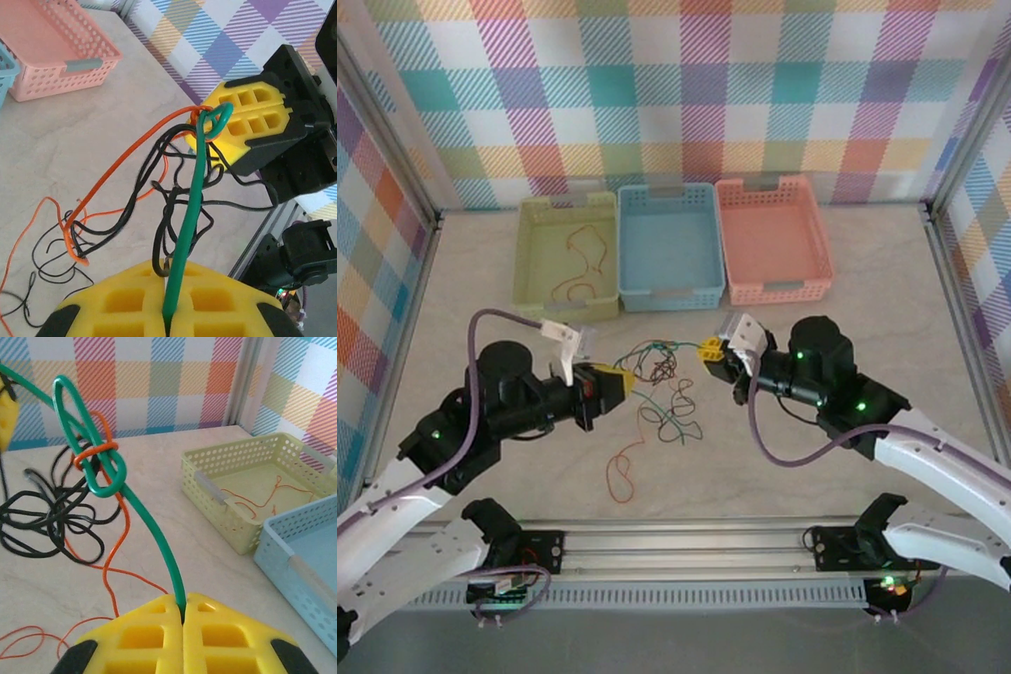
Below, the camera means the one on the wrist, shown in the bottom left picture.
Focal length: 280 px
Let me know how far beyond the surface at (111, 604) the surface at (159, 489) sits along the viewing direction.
192 millimetres
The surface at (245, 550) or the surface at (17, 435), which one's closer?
The surface at (245, 550)
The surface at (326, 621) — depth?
327 millimetres
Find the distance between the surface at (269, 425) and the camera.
763 millimetres
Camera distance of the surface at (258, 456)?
626 millimetres
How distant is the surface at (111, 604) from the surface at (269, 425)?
644 millimetres
